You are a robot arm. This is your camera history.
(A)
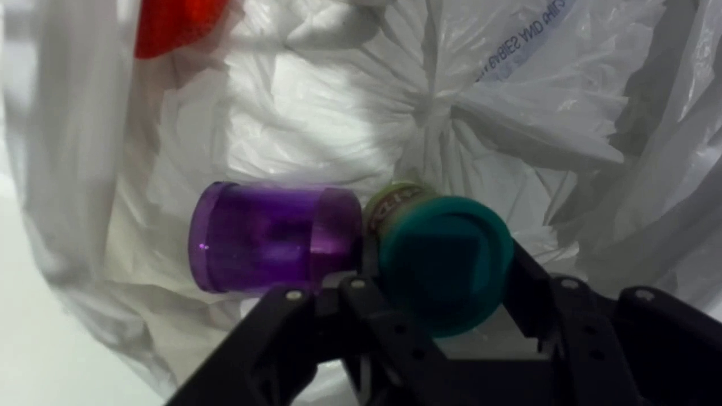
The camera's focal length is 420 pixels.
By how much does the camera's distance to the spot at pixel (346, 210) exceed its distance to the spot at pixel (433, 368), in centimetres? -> 7.2 cm.
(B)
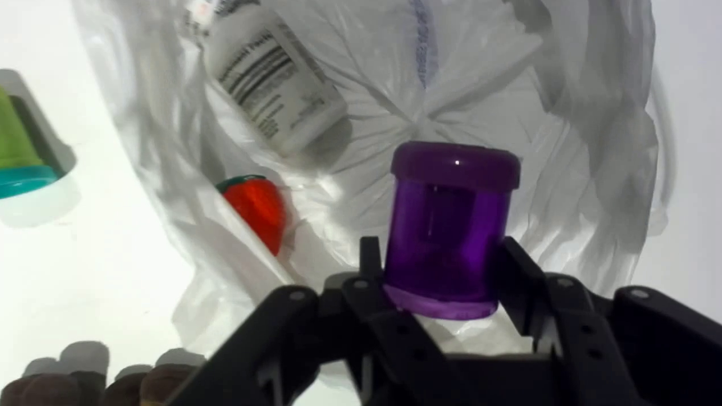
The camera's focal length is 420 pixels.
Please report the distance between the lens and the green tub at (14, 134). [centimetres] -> 21.2 cm.
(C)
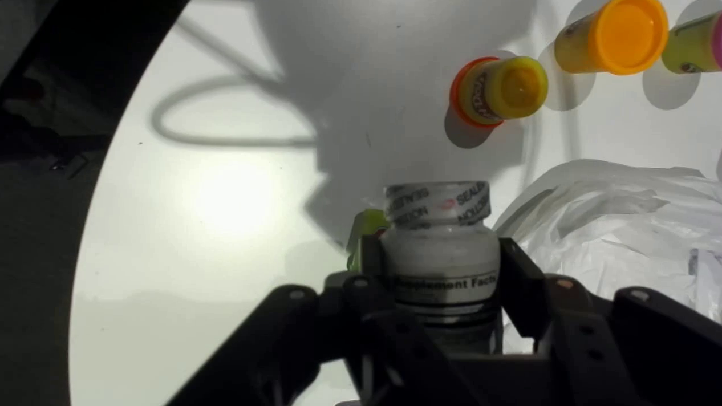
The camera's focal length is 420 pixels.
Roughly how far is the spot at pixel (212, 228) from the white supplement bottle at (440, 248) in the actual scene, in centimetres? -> 21.3 cm.
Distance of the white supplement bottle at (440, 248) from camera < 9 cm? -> No.
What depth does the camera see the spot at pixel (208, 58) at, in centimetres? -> 28.3 cm.
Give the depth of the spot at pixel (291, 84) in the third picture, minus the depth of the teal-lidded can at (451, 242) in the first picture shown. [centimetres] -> 15.2 cm.
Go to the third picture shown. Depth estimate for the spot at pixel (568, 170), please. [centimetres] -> 33.6 cm.
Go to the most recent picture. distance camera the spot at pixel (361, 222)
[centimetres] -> 31.1 cm.
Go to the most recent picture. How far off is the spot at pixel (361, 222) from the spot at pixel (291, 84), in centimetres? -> 11.0 cm.
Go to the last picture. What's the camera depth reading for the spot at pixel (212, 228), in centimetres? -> 30.6 cm.
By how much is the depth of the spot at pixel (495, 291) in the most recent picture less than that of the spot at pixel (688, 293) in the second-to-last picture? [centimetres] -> 15.3 cm.
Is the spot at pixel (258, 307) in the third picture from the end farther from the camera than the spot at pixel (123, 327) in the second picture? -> No.
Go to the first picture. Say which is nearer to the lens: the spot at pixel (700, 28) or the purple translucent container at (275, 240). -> The purple translucent container at (275, 240).
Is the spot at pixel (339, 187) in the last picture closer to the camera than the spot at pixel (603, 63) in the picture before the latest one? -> No.
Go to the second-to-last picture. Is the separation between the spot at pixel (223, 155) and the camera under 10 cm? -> No.
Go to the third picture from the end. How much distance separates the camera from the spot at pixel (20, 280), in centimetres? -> 19.8 cm.
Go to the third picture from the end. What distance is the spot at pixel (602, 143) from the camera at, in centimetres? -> 18.3 cm.
